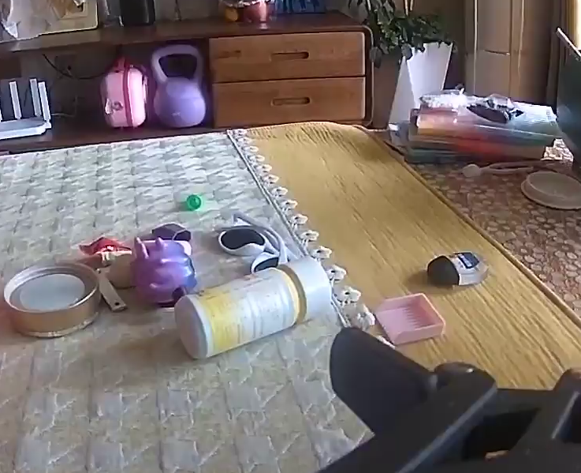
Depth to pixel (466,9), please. 187.8 centimeters
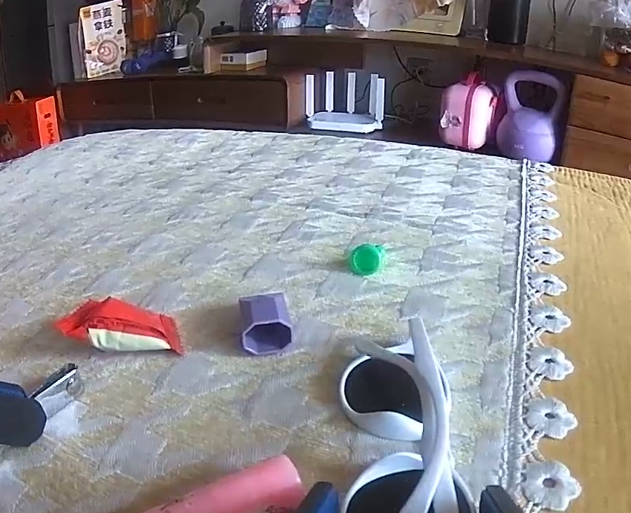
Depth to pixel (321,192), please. 39.4 centimeters
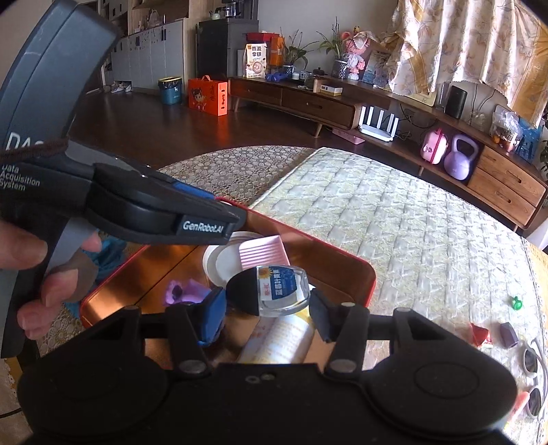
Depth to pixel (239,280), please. 14.8 centimeters
